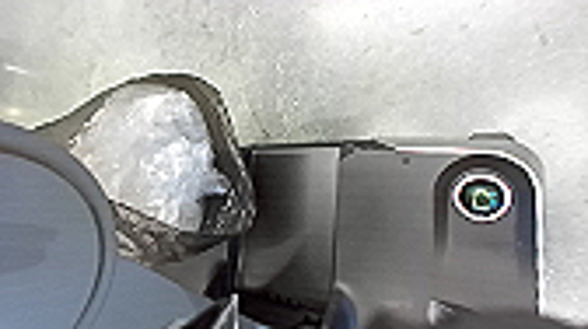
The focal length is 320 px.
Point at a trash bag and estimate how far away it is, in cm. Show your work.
Location: (148, 134)
Opposite edges: (115, 86), (197, 249)
Apparent size = sqrt((197 - 115)^2 + (249 - 86)^2) = 182 px
True size ≈ 24.5 cm
Depth = focal length * true size / apparent size = 320 * 24.5 / 182 = 43.1 cm
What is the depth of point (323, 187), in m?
0.502
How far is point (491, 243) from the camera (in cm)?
35.2
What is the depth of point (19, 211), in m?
0.164
